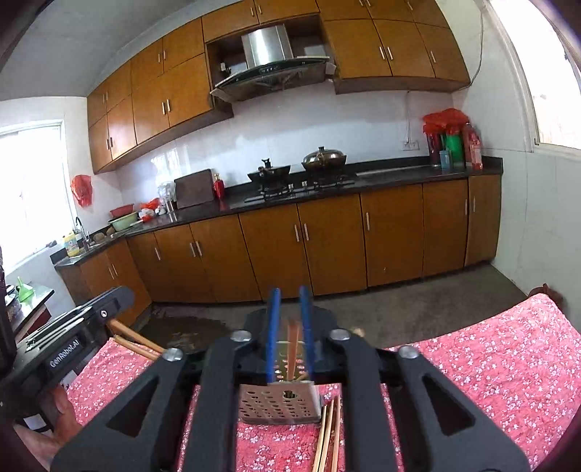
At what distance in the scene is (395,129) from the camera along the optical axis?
1.562 m

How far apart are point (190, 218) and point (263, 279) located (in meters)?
0.655

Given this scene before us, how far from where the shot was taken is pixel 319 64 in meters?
1.143

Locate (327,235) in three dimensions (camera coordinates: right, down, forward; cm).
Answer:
(22.7, -0.5, 135.2)

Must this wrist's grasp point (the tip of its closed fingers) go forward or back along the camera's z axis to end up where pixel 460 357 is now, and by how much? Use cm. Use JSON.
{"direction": "forward", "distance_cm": 13.7}

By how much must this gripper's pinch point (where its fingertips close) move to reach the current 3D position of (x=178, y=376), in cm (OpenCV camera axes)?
(-3.8, 1.0, -7.3)

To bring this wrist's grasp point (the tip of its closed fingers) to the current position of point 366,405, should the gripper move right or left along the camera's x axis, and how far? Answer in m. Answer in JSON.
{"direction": "right", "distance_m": 0.020}

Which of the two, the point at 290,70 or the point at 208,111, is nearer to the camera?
the point at 290,70

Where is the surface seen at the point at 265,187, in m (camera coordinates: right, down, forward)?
(-0.173, -0.340, 1.548)

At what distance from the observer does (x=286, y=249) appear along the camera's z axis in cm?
141.4

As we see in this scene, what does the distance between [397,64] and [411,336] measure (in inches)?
68.49

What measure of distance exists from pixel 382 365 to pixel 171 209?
2.233 metres

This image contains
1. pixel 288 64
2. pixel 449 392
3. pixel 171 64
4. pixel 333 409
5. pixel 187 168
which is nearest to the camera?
pixel 449 392

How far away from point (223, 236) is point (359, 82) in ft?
4.741

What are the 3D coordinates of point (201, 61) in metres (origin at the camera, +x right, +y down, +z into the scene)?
(-0.667, -1.316, 1.208)

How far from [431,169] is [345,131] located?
0.746 meters

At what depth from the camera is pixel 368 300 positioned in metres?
1.405

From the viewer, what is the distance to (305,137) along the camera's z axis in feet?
5.549

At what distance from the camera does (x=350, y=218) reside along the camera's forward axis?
1.298 m

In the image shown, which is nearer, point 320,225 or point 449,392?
point 449,392

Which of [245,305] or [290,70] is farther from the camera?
[245,305]

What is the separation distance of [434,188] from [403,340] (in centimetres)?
91.5

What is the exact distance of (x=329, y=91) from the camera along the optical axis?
1.534 m

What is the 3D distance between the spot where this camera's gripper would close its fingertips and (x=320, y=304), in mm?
1443

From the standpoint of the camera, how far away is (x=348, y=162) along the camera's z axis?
171.2 cm

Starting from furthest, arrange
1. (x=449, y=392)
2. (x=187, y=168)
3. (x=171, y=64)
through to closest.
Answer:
(x=187, y=168), (x=171, y=64), (x=449, y=392)

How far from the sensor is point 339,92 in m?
1.490
